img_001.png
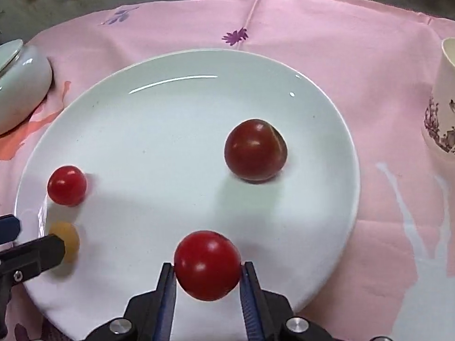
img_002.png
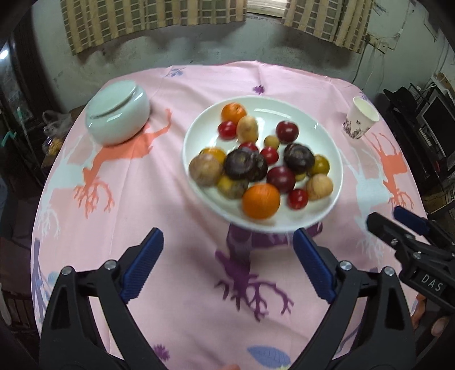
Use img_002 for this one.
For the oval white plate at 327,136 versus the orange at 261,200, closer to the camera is the orange.
